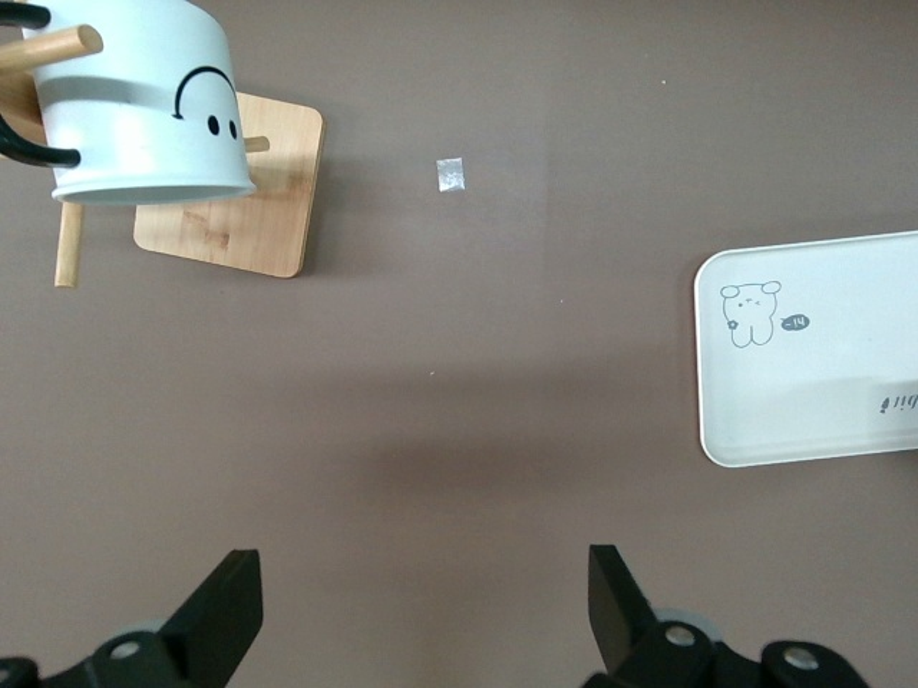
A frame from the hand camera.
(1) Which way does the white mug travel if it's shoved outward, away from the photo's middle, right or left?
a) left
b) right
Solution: a
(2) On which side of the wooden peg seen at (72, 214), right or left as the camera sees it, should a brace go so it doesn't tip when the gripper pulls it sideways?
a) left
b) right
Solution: b
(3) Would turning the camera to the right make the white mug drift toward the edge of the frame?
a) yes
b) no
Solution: a
